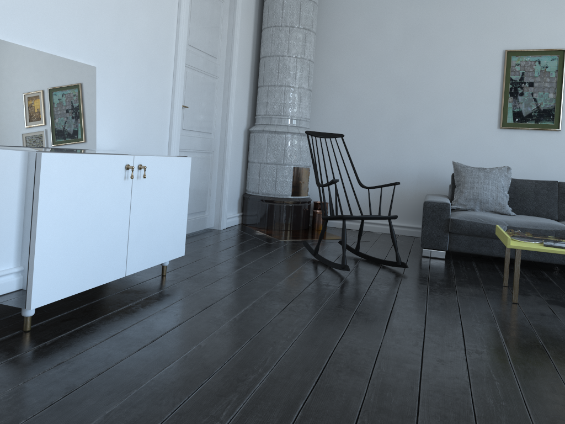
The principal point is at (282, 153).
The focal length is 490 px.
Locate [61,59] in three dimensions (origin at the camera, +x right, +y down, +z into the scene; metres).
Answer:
(-1.22, -0.52, 2.68)

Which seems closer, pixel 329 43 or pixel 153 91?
pixel 153 91

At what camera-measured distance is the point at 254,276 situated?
3.10 m

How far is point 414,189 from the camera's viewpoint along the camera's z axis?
528cm

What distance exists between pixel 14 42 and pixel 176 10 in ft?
5.24

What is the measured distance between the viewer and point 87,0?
2.85m

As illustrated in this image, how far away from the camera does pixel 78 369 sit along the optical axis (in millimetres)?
1683

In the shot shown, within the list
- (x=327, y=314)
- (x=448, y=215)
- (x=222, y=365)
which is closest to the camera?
(x=222, y=365)

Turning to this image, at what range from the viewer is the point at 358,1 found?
5.51 metres

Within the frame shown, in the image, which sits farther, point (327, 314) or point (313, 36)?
point (313, 36)

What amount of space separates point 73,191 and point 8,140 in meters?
0.56

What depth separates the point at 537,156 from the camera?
16.2 feet

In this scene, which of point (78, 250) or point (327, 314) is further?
point (327, 314)

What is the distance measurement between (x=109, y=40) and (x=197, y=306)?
1736 millimetres

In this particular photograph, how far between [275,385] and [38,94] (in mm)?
1862

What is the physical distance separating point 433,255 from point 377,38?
8.31 ft

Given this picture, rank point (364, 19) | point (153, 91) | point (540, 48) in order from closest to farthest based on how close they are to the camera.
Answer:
point (153, 91)
point (540, 48)
point (364, 19)

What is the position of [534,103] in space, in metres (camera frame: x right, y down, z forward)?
(2.57, -0.51, 4.94)

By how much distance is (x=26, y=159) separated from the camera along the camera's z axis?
1.90 m

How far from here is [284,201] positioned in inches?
198

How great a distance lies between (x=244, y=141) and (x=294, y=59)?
1.03 meters

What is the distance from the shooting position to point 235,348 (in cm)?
195

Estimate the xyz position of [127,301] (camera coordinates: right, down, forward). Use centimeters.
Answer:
(-77, 74, 243)
